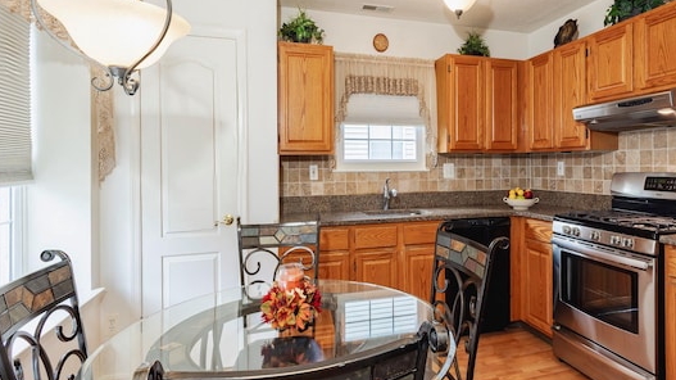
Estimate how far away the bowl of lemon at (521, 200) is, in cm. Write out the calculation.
Edge pixels: (502, 199), (539, 199)
True span: about 31.4 cm
Span in pixels = 539 - 502 = 37 px
Focal length: about 390 px
Distance from the camera = focal length * true span / span in pixels = 390 * 31.4 / 37 = 331.0 cm
